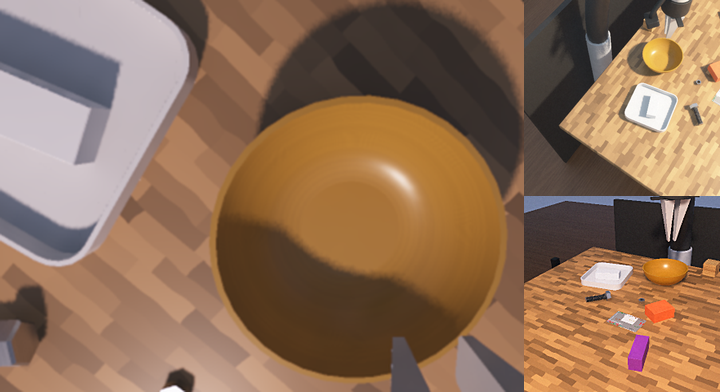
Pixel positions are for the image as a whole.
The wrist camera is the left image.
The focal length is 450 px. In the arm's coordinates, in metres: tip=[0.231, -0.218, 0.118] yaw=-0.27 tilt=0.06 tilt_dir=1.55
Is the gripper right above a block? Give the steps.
Block: pixel (34, 111)
Where the gripper would land: (370, 242)
Gap right in the image ≈ -0.164 m
Gap up in the image ≈ 0.072 m
Image right, in the arm's axes = (cos(yaw), sin(yaw)) = (cos(-0.27), sin(-0.27)) = (0.964, -0.267)
Image up, in the arm's axes = (-sin(yaw), cos(yaw)) = (0.267, 0.964)
Move = gap right × image right + gap up × image up = -0.164 × (0.964, -0.267) + 0.072 × (0.267, 0.964) = (-0.139, 0.113) m
New position = tip + move = (0.231, -0.218) + (-0.139, 0.113) = (0.092, -0.105) m
Length of the move = √((-0.139)² + 0.113²) = 0.179 m
Lined up (within 0.02 m)? 0.179 ≥ 0.02, so no
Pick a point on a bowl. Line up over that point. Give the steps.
Bowl: pixel (357, 239)
Where the gripper would land: (370, 242)
Gap right in the image ≈ -0.007 m
Gap up in the image ≈ 0.002 m
Image right, in the arm's axes = (cos(yaw), sin(yaw)) = (cos(-0.27), sin(-0.27)) = (0.964, -0.267)
Image up, in the arm's axes = (-sin(yaw), cos(yaw)) = (0.267, 0.964)
Move = gap right × image right + gap up × image up = -0.007 × (0.964, -0.267) + 0.002 × (0.267, 0.964) = (-0.006, 0.004) m
New position = tip + move = (0.231, -0.218) + (-0.006, 0.004) = (0.225, -0.214) m
Length of the move = √((-0.006)² + 0.004²) = 0.007 m
Lined up before the move (within 0.02 m)? 0.007 < 0.02, so yes
